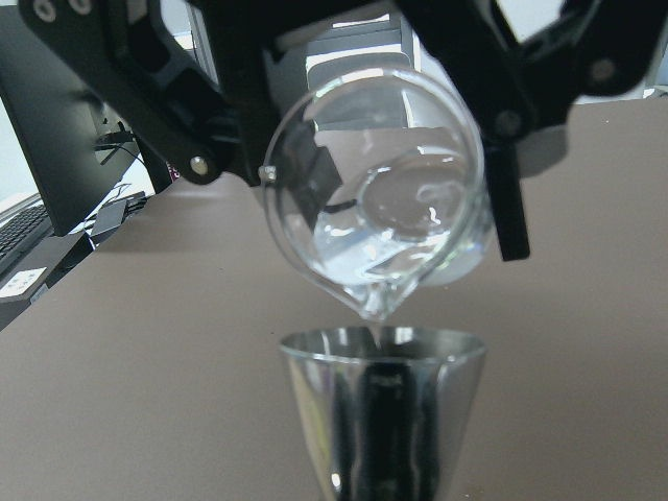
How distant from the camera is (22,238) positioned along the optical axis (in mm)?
1026

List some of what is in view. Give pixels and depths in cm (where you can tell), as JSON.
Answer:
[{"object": "small steel cone cup", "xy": [381, 408], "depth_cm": 10.9}, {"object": "clear glass beaker", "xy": [375, 197]}]

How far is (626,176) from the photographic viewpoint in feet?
2.33

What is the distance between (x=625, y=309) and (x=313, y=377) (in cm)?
44.2

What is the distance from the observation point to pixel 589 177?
2.383 ft

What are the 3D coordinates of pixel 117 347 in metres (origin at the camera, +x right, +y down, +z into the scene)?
(-0.232, 0.100, 0.518)

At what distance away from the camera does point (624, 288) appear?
484 mm

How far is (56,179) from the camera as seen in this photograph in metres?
0.72

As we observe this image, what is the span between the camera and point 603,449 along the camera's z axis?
33.3cm

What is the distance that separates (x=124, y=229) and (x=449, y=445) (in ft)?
2.58

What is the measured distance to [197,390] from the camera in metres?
0.44

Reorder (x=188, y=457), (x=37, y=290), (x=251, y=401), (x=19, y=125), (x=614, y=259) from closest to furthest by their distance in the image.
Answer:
(x=188, y=457) → (x=251, y=401) → (x=614, y=259) → (x=19, y=125) → (x=37, y=290)

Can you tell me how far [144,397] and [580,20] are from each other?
448 millimetres

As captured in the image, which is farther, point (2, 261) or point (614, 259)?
point (2, 261)

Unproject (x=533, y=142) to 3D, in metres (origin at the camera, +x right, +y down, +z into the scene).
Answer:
(0.049, -0.027, 0.119)

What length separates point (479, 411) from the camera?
0.38 meters

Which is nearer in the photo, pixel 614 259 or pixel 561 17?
pixel 561 17
